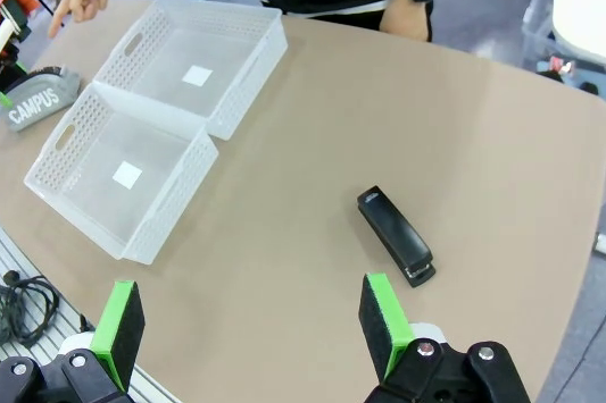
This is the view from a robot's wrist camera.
Q: Reading the scene left to right like a line of text, which comes first, the black oblong stapler or the grey pouch?
A: the grey pouch
Q: If you faced the camera, which of your ears, left or right, would be nearer to the black oblong stapler?
A: left
Q: Rotating the picture 90 degrees counterclockwise, which would sit farther left, the black oblong stapler or the grey pouch?
A: the grey pouch
Q: Suppose a fan blew on the grey pouch from the side that faces away from the centre of the picture. Which way would it get pushed, right or left?
A: right
Q: Moving straight at a fixed speed, which of the black oblong stapler or the grey pouch would take the camera more seconds to touch?
A: the grey pouch
